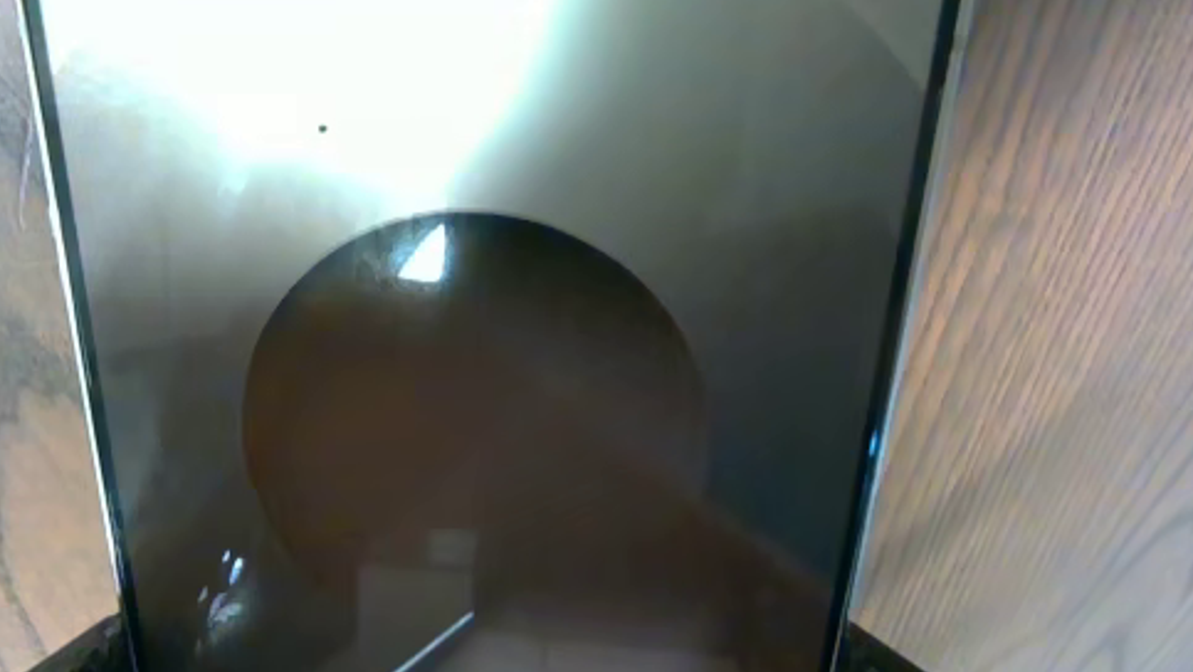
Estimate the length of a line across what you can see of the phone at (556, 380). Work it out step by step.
True span ≈ 7.7 cm
Edge pixels: (85, 380), (890, 380)
Span in pixels = 890 - 85 = 805 px
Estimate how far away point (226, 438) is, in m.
0.079
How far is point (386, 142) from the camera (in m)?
0.068
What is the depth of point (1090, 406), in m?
0.323
